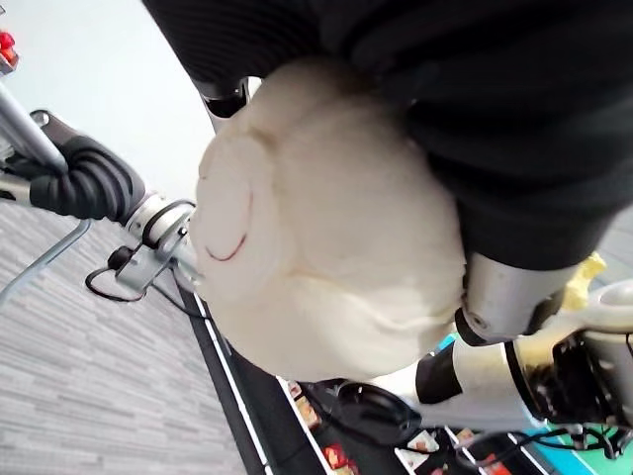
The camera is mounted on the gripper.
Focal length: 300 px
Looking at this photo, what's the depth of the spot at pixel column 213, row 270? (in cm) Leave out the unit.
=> 9.2
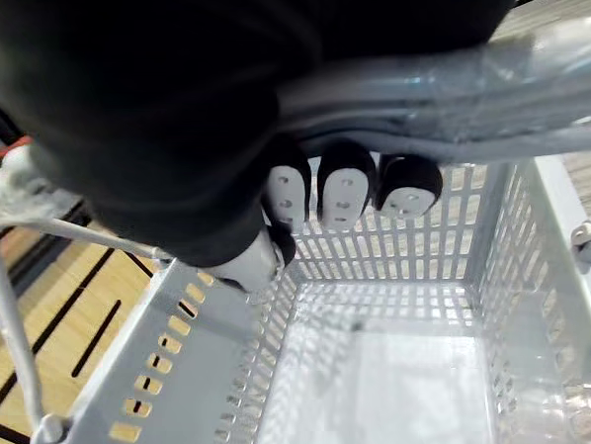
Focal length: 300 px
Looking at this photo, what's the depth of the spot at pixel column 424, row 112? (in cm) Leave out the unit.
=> 7.7
